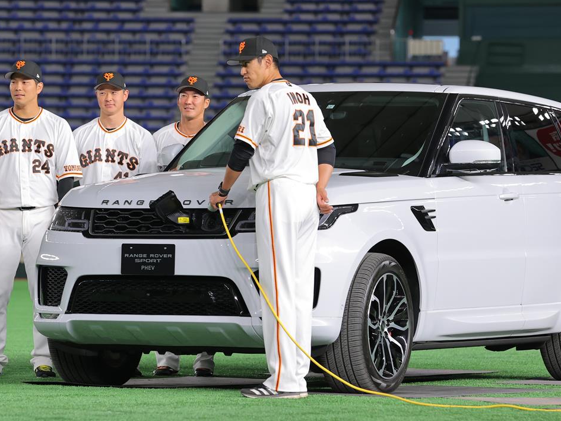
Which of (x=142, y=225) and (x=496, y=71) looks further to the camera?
(x=496, y=71)

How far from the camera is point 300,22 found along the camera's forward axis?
5935 cm

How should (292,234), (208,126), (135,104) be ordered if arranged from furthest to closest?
(135,104), (208,126), (292,234)

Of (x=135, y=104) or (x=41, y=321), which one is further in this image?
(x=135, y=104)

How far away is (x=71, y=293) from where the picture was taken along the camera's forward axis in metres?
13.1

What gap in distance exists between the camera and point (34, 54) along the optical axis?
58.8 m

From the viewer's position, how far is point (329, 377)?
41.6ft

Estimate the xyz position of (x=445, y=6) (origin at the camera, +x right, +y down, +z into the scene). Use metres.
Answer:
(5.72, -7.05, 77.35)

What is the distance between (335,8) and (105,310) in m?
47.7

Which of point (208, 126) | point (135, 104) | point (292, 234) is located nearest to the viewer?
point (292, 234)

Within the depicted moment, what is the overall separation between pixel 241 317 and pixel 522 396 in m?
1.91

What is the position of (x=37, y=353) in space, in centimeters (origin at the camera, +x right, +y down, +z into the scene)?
(-176, 104, 1623)

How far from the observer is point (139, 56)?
58036 millimetres

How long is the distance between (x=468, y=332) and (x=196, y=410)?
330cm

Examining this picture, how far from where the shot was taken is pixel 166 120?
2111 inches

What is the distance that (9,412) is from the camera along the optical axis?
11181 millimetres

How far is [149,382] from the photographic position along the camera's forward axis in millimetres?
15393

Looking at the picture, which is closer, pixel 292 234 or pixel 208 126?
pixel 292 234

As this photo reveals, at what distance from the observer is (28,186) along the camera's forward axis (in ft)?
54.4

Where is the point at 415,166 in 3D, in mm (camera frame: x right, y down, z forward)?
(844, -274, 13918)

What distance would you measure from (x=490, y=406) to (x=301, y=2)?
50.3 m

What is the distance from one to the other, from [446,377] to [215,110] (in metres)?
36.1

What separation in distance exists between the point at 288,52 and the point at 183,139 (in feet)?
124
